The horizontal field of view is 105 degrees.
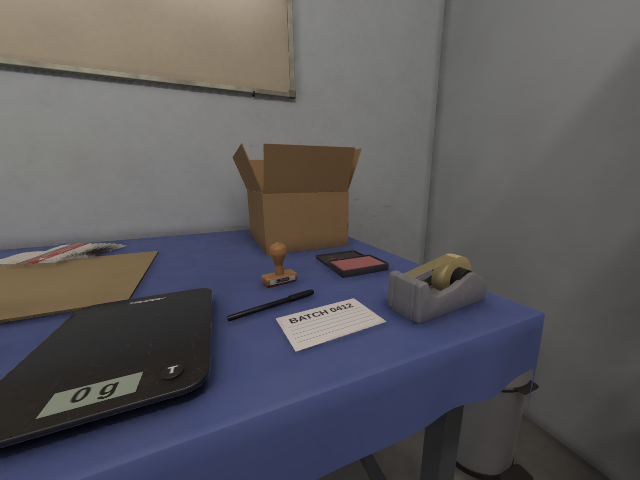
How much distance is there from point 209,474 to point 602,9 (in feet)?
4.325

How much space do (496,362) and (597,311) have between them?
797 millimetres

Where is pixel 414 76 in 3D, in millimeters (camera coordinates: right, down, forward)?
(443, -767, 1158)

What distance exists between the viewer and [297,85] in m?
0.969

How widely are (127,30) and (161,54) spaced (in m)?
0.096

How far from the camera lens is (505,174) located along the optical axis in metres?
0.976

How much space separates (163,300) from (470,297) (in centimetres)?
44.7

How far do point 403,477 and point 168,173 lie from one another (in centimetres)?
128.2

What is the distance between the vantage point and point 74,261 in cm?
58.5

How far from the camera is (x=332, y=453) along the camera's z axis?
234 millimetres

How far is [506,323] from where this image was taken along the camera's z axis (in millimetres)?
320

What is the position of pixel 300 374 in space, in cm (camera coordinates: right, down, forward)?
(-1.9, 13.1, 24.0)

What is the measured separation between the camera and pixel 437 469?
0.424 m

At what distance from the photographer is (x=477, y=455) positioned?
774 millimetres

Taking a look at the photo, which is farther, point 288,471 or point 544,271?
point 544,271

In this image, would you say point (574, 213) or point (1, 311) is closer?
point (1, 311)

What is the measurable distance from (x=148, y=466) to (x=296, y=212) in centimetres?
53.0

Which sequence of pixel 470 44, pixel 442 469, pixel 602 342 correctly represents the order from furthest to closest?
pixel 470 44
pixel 602 342
pixel 442 469

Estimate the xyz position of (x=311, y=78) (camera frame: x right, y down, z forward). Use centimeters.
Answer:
(-3.4, -64.3, 98.4)

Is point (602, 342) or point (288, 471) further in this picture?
point (602, 342)

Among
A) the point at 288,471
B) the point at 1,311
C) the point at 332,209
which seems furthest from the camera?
the point at 332,209

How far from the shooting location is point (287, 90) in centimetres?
94.9

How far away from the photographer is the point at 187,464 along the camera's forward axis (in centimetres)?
18.2
